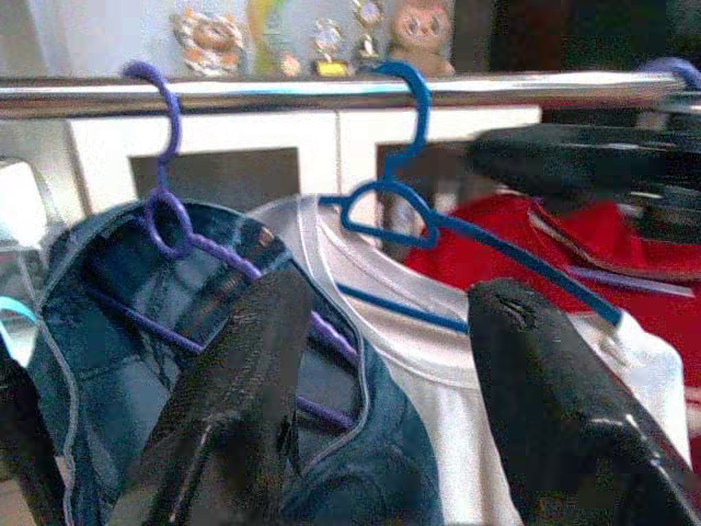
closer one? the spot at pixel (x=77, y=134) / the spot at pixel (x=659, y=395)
The spot at pixel (x=659, y=395)

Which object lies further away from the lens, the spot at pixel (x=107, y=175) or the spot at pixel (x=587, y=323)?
The spot at pixel (x=107, y=175)

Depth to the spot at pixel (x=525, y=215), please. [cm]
Roughly 36.6 cm

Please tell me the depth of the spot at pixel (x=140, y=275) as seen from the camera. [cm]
Roughly 25.1 cm

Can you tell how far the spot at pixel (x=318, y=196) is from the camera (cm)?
Roughly 30.9 cm

